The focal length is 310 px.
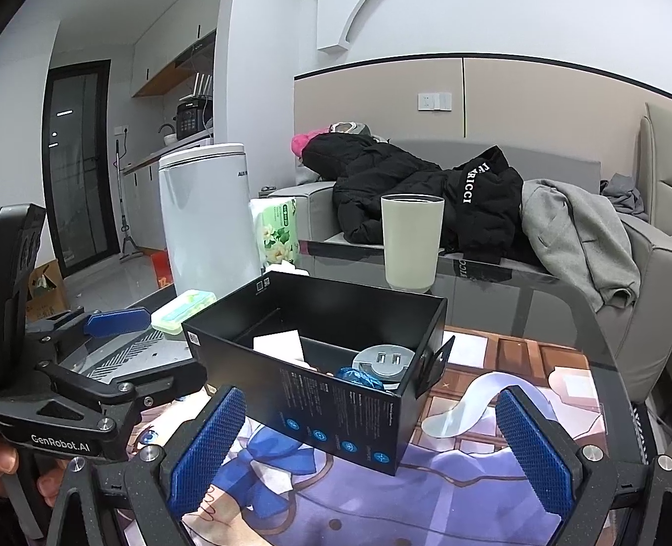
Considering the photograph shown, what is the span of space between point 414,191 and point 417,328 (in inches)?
29.53

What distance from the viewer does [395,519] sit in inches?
5.05

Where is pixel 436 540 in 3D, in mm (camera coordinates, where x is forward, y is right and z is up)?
(110, 50, -144)

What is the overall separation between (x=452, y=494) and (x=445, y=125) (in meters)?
1.51

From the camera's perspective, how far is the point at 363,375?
21.4 cm

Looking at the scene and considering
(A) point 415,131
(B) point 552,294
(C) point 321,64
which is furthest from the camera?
(C) point 321,64

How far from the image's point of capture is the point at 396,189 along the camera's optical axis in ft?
3.17

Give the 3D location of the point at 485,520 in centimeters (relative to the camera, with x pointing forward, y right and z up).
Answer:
(11.5, 8.2, -14.0)

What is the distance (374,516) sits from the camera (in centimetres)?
13.2

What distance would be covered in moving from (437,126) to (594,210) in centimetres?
92.6

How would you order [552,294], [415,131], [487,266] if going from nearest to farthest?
[552,294] < [487,266] < [415,131]

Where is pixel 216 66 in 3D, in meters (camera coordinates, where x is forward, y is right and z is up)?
(1.272, -0.671, 1.117)

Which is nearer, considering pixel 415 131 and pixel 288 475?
pixel 288 475

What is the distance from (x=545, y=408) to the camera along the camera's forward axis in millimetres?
187

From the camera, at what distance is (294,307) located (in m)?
0.30

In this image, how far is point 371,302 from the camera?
10.16 inches

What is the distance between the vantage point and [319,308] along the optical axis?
288mm

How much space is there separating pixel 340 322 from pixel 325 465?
137mm

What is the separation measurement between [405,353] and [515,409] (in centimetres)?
16.7

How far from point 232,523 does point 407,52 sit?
70.99 inches

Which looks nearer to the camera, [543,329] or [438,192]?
[543,329]

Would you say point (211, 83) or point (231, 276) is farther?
point (211, 83)

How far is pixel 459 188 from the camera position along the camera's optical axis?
78.3 centimetres
